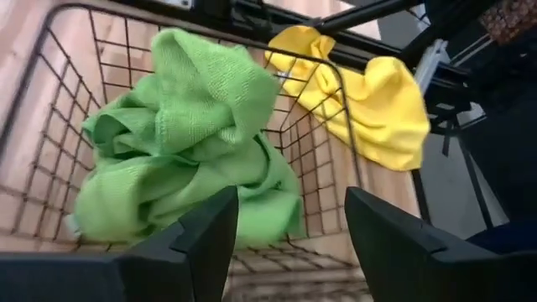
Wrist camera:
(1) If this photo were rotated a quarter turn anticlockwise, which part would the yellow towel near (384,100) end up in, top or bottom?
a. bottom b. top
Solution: b
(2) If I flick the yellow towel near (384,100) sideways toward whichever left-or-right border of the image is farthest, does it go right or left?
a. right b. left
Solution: b
